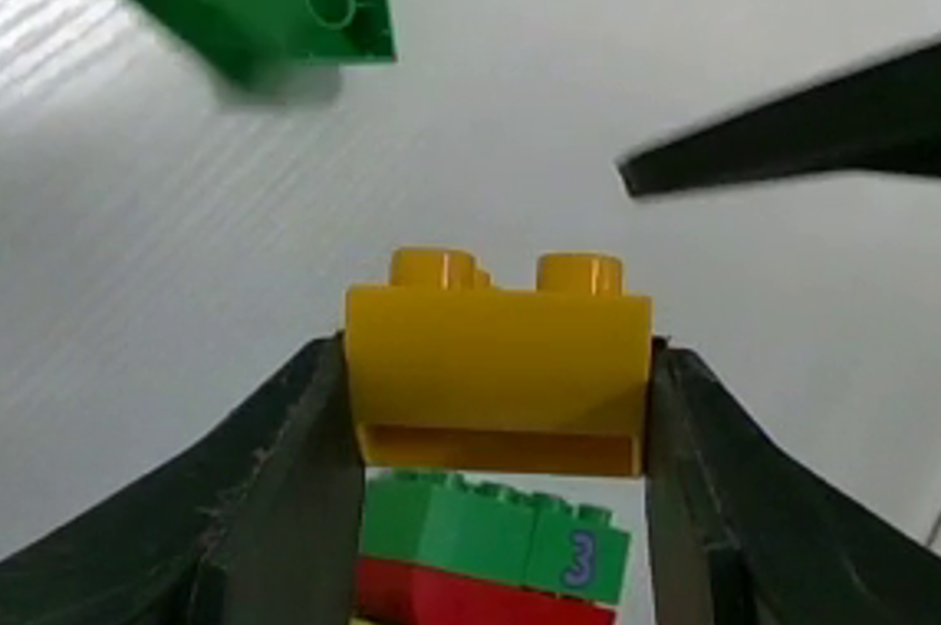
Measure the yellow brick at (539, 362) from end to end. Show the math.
Actual span ≈ 3.2 cm
Opposite edges: (346, 358), (648, 365)
Span in the image = √((648 - 346)² + (365 - 358)²) = 302 px
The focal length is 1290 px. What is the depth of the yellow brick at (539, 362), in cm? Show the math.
Depth = focal length × actual span / span in the image = 1290 × 3.2 / 302 = 13.7 cm
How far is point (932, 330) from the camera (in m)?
0.476
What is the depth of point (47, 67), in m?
0.290
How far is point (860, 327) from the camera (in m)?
0.451
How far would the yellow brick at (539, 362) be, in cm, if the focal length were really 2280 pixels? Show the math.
Depth = focal length × actual span / span in the image = 2280 × 3.2 / 302 = 24.2 cm
